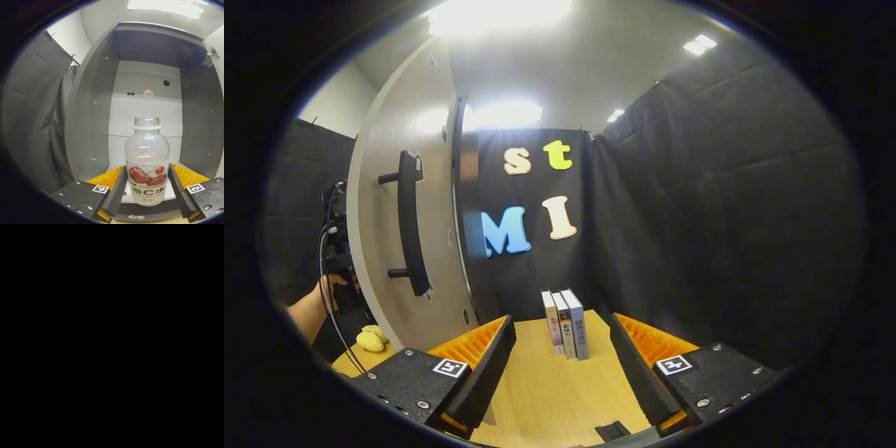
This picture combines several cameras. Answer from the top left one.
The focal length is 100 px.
(1) Let me know the depth of pixel (218, 114).
Solution: 16 centimeters
(2) Is the cabinet near (146, 93) or pixel (152, 187) the nearer one?
Solution: pixel (152, 187)
(3) From the camera's viewpoint, is the bottle near (147, 162) closer in than pixel (86, 141)?
Solution: yes
(4) Of the two, pixel (193, 177) and pixel (196, 113), which one is farther back?
Solution: pixel (196, 113)
(5) What's the depth of pixel (201, 78) in this frame?
Solution: 25 centimeters
